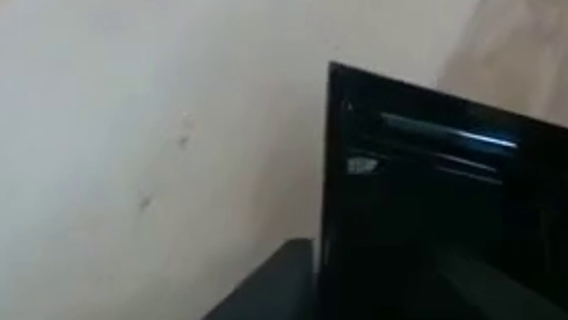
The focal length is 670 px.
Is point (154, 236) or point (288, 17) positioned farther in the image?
point (288, 17)

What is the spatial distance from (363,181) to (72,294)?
0.167 feet

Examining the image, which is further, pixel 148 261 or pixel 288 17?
pixel 288 17

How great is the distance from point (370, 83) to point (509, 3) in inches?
2.24

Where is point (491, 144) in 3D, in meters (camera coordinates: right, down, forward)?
(0.038, -0.003, 0.121)

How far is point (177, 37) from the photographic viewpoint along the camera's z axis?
4.71 inches

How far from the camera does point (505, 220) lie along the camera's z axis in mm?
123

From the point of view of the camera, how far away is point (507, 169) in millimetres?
124

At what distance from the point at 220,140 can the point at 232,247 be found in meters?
0.019

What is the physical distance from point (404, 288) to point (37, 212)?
0.195 ft

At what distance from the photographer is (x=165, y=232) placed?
10.6 cm

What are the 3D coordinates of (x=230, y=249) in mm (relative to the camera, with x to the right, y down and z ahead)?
(-9, 15, 109)

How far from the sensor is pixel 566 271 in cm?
11.7

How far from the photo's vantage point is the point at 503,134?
4.70 inches

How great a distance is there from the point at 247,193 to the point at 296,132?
1.6cm

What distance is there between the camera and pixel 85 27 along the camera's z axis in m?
0.114

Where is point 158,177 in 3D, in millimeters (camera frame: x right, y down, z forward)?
(-20, 3, 109)

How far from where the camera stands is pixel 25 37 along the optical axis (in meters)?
0.110

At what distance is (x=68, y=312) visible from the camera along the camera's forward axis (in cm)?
9.8

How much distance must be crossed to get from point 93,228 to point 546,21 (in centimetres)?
11.2
